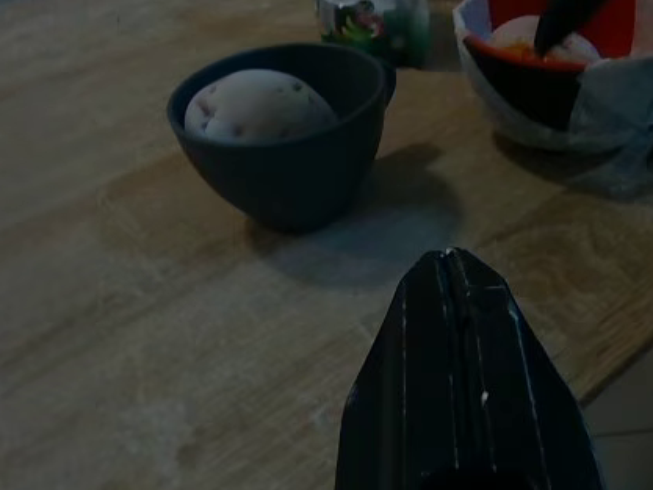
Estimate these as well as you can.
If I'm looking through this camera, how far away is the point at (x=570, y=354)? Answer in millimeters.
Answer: about 235mm
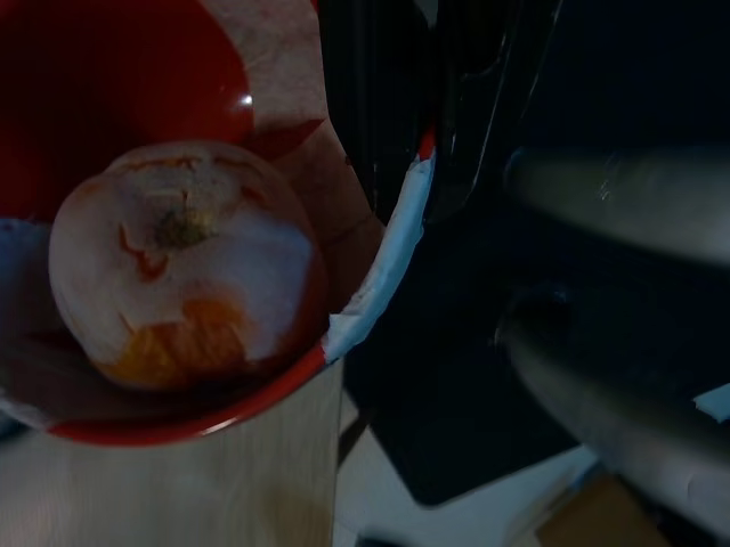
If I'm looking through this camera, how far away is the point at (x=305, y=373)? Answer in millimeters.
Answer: about 78mm
